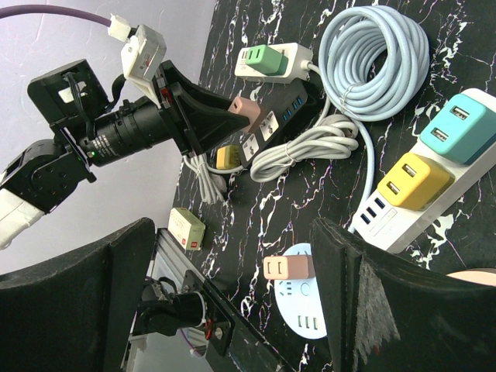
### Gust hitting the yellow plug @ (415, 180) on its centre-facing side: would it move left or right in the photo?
right

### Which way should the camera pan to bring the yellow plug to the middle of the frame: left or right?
right

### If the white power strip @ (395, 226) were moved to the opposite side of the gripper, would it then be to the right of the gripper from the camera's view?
no

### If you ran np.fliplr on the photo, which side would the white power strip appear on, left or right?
left

